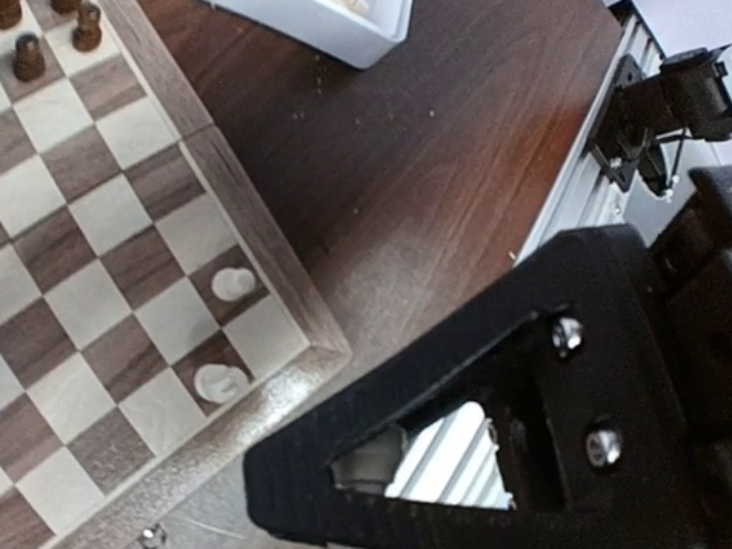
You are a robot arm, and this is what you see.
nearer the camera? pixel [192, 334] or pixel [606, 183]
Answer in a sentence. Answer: Weighing pixel [192, 334] against pixel [606, 183] for camera distance, the nearer is pixel [192, 334].
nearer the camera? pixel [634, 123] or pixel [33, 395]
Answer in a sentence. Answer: Weighing pixel [634, 123] against pixel [33, 395] for camera distance, the nearer is pixel [33, 395].
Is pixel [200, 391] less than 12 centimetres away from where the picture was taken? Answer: no
